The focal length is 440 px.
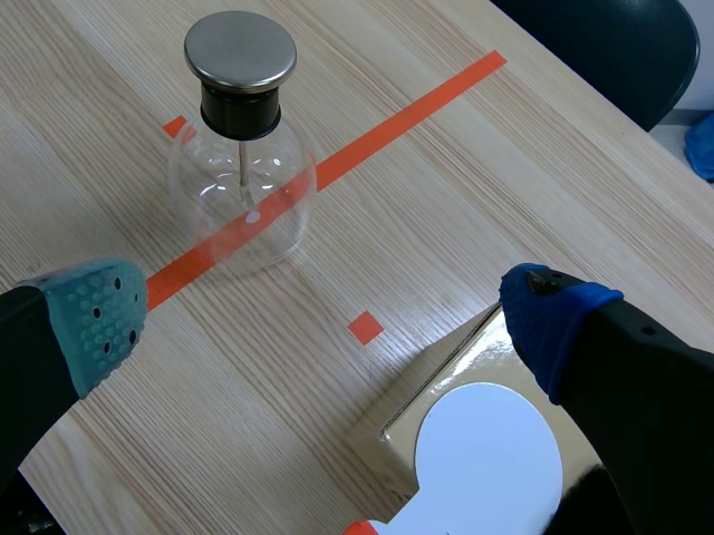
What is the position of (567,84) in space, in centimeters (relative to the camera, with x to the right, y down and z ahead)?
(22.2, -19.8, 47.3)

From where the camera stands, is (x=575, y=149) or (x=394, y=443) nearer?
(x=394, y=443)

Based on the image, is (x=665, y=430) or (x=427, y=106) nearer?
(x=665, y=430)

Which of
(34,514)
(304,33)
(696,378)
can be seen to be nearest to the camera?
(696,378)

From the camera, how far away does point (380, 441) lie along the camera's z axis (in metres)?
0.190

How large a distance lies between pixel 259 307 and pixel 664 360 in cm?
26.8

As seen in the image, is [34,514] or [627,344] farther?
[34,514]

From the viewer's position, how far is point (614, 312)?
79 millimetres

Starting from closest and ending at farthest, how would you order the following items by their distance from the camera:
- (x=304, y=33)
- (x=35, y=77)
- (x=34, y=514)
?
1. (x=34, y=514)
2. (x=35, y=77)
3. (x=304, y=33)

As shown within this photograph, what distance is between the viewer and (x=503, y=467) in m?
0.193

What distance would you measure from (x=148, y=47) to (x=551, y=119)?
0.389 m

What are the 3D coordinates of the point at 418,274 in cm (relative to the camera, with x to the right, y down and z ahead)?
(4.3, 0.8, 34.1)

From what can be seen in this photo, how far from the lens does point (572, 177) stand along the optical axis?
1.369 feet

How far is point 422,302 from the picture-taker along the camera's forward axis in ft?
1.091

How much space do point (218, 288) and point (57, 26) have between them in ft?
0.908

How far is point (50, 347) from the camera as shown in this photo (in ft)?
0.268

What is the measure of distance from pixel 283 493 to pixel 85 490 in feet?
0.364

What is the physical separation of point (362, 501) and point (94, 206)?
27.2cm

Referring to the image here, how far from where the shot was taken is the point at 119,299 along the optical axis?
0.098 metres

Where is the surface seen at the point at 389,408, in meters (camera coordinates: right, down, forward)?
(0.017, 0.092, 0.278)

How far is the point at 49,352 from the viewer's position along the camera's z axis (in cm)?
8.2

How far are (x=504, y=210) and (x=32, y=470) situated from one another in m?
0.378

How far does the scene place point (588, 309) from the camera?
0.082 meters
